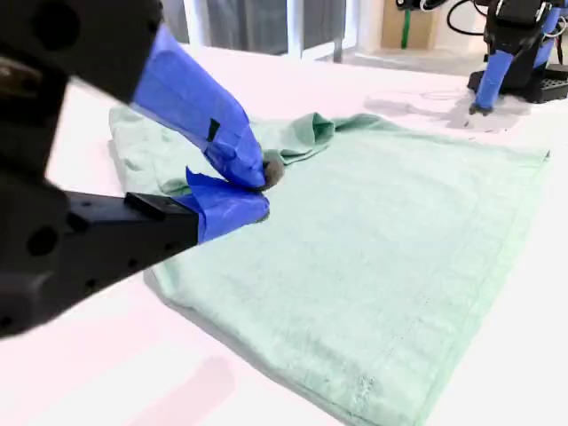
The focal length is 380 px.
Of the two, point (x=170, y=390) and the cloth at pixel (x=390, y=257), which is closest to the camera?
The nearer one is point (x=170, y=390).
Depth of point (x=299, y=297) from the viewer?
16.3 centimetres from the camera.
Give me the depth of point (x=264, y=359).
It's 13.8 centimetres away.
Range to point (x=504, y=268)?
Close to 18.2 centimetres.
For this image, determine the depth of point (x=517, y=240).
Depth: 20.0 centimetres.
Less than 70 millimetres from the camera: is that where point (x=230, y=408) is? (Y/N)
N.
